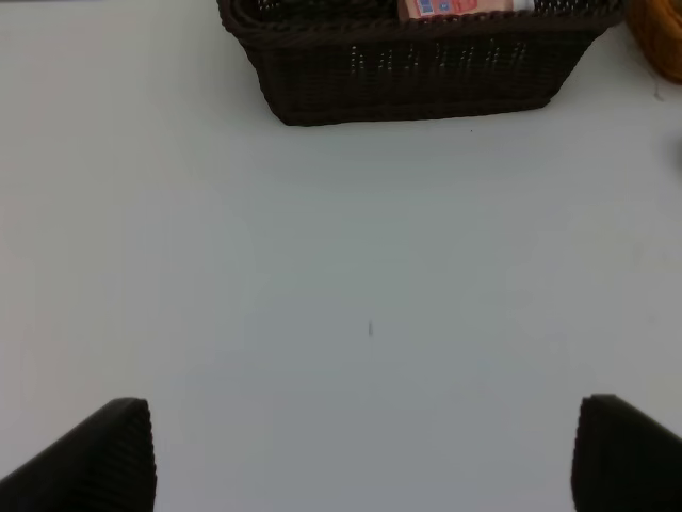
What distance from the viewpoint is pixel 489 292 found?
0.431 meters

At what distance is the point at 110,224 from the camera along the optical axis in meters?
0.469

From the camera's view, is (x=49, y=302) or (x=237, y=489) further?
(x=49, y=302)

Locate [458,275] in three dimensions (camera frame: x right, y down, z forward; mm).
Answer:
(80, 15, 439)

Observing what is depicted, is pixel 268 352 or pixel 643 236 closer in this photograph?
pixel 268 352

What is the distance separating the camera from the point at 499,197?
1.569ft

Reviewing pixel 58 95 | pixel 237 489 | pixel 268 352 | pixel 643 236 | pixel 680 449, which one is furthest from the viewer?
pixel 58 95

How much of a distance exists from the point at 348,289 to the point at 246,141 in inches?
6.36

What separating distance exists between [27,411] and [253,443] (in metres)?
0.136

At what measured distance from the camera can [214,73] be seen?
22.22 inches

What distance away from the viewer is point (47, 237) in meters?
0.462

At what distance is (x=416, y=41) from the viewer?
1.483 ft

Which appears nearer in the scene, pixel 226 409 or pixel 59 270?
pixel 226 409

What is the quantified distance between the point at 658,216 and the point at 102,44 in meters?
0.484

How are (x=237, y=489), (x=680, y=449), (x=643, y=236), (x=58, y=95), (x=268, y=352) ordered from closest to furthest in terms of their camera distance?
1. (x=680, y=449)
2. (x=237, y=489)
3. (x=268, y=352)
4. (x=643, y=236)
5. (x=58, y=95)

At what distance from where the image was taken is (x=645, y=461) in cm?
9.1

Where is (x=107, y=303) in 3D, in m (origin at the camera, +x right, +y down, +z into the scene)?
(-0.154, 0.033, 0.430)

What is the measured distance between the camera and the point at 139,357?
0.406m

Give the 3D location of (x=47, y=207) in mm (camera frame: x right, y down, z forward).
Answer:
(-214, -33, 479)

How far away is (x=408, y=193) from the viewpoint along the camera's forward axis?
1.582ft

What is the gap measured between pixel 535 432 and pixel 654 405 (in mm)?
74

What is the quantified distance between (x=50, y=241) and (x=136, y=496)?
1.313ft

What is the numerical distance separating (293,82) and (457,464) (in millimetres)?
288
